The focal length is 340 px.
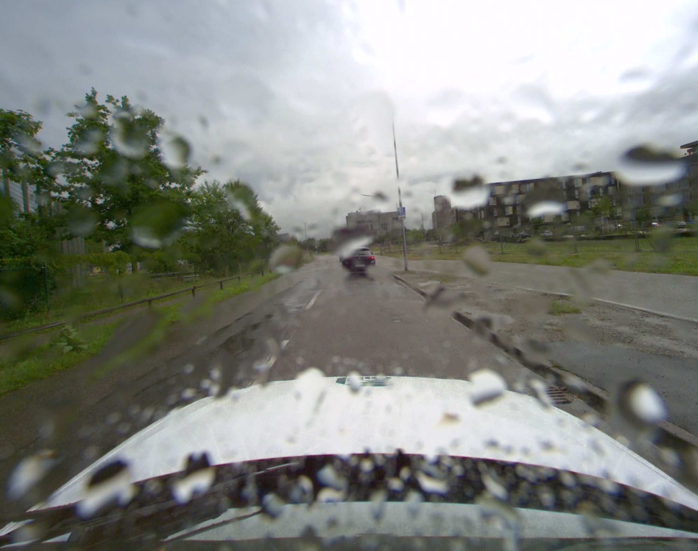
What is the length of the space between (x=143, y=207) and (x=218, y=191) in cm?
1357

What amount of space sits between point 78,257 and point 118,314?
2010 millimetres

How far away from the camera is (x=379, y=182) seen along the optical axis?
17957 mm

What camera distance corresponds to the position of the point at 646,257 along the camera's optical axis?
11934 mm

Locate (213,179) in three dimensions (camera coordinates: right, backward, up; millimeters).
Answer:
(-13345, -33199, 9456)

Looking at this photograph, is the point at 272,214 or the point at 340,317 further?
the point at 272,214

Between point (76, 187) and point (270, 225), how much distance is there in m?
28.3

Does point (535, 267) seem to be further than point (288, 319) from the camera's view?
Yes

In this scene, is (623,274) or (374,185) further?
(374,185)

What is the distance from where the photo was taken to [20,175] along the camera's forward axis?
481 inches

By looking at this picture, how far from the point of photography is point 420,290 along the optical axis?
10772mm

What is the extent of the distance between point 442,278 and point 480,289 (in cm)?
365

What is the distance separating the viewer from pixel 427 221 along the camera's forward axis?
1809 centimetres

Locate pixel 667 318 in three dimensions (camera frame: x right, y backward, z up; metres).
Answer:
(4.84, -5.05, -0.64)

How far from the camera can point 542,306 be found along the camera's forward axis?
6678mm

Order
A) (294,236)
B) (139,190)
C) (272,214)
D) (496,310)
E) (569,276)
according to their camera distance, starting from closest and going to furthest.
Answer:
(496,310) < (569,276) < (139,190) < (272,214) < (294,236)

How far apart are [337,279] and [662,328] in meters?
13.6

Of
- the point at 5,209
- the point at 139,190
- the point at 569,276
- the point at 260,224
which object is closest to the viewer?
the point at 569,276

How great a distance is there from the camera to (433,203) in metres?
17.8

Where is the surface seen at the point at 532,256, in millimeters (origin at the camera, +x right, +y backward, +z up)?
(9572, -17268, 995)

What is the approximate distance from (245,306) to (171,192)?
998 cm

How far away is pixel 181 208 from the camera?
1765 cm

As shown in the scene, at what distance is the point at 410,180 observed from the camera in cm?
1769
